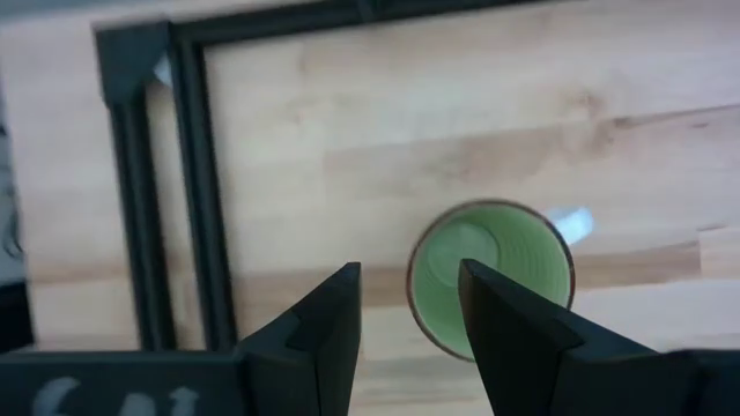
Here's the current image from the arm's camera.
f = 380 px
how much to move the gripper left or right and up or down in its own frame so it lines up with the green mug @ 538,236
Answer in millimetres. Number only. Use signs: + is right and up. [81, -28]
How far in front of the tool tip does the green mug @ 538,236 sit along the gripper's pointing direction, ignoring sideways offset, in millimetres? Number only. 94
